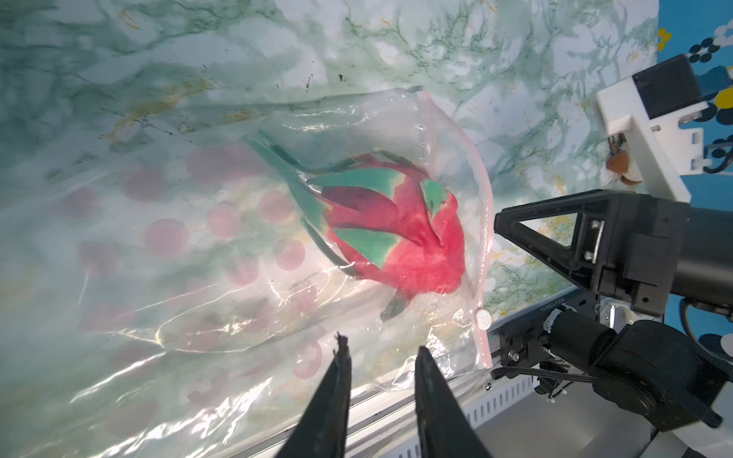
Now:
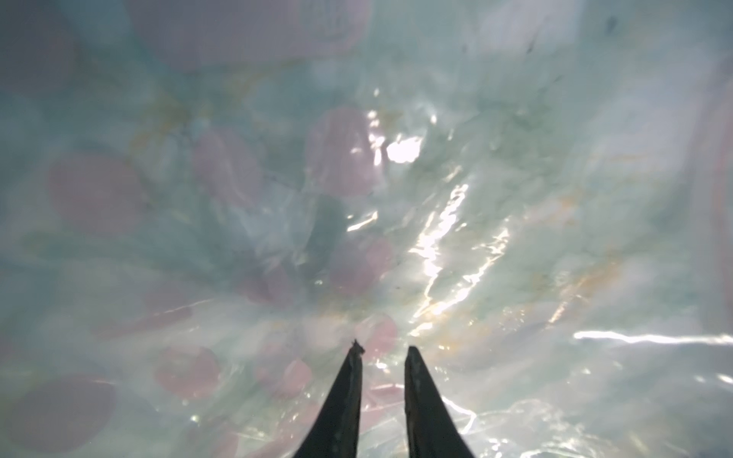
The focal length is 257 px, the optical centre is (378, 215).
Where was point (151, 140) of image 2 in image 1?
[128, 126]
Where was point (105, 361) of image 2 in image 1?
[83, 252]
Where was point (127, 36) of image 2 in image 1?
[122, 85]
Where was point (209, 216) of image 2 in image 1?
[155, 162]
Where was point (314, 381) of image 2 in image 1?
[220, 266]
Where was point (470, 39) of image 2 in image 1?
[274, 87]
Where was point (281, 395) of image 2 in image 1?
[199, 278]
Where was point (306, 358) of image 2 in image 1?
[214, 250]
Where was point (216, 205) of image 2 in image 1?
[159, 157]
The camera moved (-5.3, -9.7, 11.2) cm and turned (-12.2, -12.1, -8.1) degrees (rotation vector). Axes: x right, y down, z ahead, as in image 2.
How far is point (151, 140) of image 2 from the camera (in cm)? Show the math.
In image 1: (128, 126)
Lens distortion: small
With the camera's turn undone = (128, 126) rotated by (12.2, 12.1, 8.1) degrees = (214, 49)
Parallax in y = 49 − 140 = -91 px
Pixels from centre = 49 − 215 = -166 px
Depth = (focal length × move down − pixels from centre × move ahead) / parallax = (257 × (-9.7) − (-166) × 11.2) / (-91) = (-2492.9 − (-1859.2)) / (-91) = -633.7 / (-91) = 7.0 cm
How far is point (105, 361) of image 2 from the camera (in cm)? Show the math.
In image 1: (83, 252)
Lens distortion: small, but non-square pixels can throw off triangulation
Depth ≈ 10.0 cm
